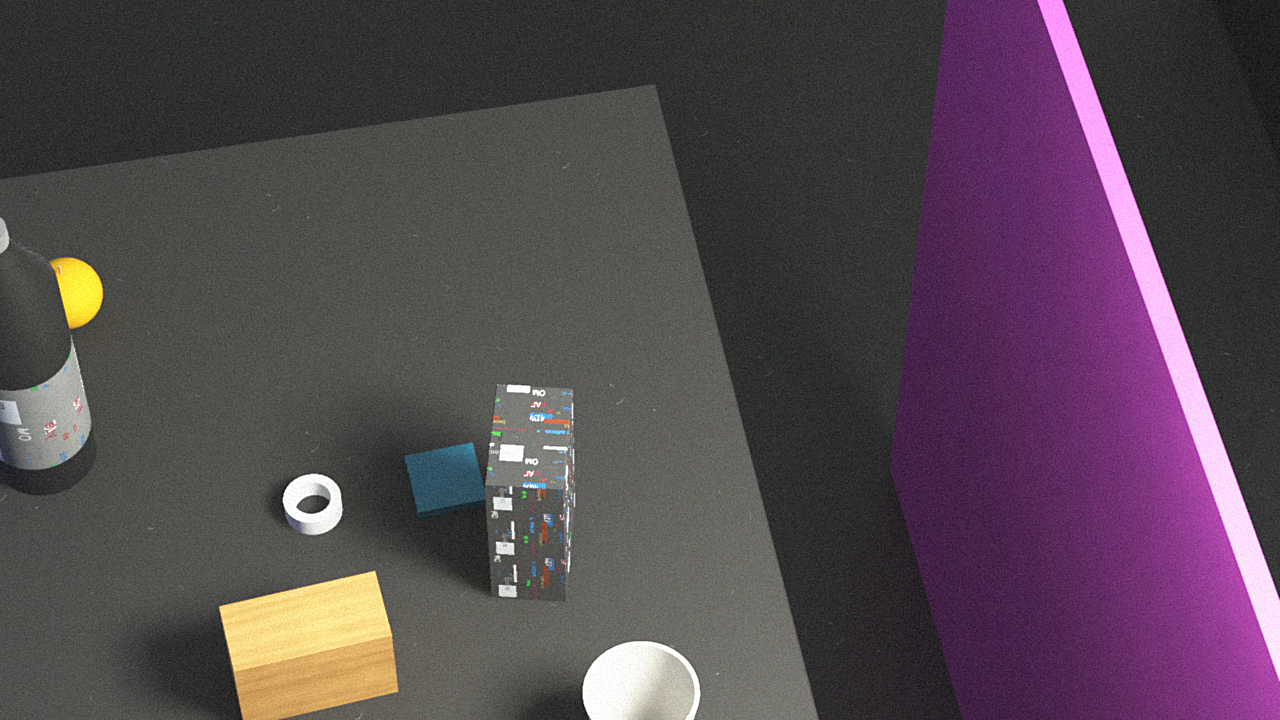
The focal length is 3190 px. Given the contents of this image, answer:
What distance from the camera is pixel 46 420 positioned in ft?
8.602

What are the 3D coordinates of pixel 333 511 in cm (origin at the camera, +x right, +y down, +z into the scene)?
(-25.7, 12.7, 267.4)

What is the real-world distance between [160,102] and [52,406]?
136.0 cm

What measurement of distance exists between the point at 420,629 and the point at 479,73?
4.730 feet

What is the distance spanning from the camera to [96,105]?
154.27 inches

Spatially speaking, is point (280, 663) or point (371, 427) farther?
point (371, 427)

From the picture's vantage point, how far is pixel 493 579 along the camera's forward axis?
2624 mm

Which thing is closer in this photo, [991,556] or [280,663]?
[280,663]

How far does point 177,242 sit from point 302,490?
0.991ft

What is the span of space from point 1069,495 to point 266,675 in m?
0.740

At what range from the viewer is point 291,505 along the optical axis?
2678 mm

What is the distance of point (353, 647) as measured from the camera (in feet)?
8.274

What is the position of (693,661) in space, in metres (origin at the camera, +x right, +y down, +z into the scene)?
(0.044, 0.247, 2.614)

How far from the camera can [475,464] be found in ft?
8.904

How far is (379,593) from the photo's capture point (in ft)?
8.349

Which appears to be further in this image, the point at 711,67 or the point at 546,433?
the point at 711,67

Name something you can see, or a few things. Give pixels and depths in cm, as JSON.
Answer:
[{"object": "block", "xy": [310, 648], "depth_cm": 251.5}, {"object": "tile", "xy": [445, 480], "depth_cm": 270.4}]

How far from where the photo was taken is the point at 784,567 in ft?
11.601
